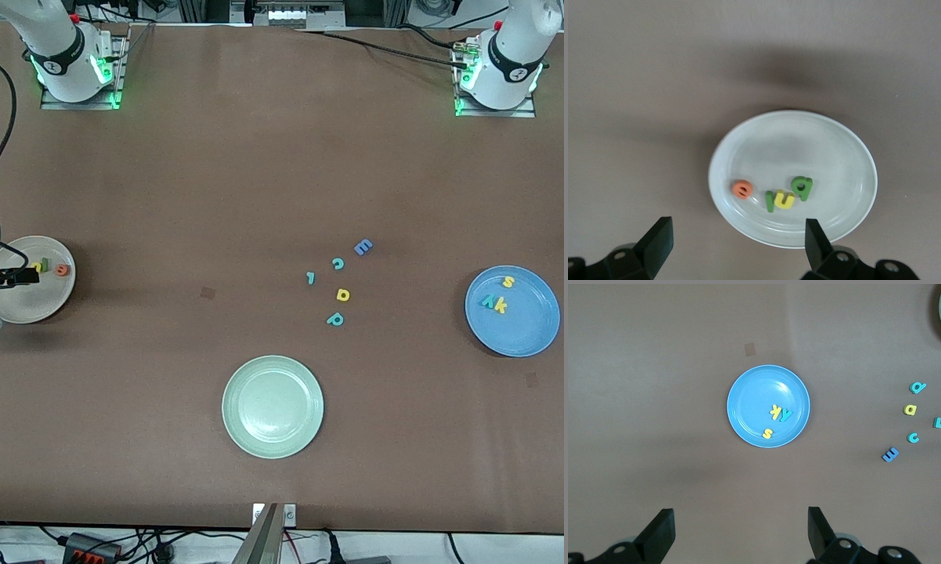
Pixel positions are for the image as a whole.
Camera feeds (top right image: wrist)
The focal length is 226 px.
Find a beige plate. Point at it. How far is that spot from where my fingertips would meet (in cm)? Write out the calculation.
Where the fingertips would meet: at (741, 223), depth ≈ 16.4 cm
Beige plate: at (801, 151), depth ≈ 27.1 cm
Ahead = object depth - fingertip depth = 27.1 - 16.4 = 10.7 cm
Right of the fingertips ≈ 6.5 cm
Down from the fingertips ≈ -4.6 cm
Distance = √(ahead² + right² + down²) = √(10.7² + 6.5² + (-4.6)²) = 13.3 cm
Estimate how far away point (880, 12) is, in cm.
20.6
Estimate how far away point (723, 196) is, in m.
0.301
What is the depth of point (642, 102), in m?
0.278
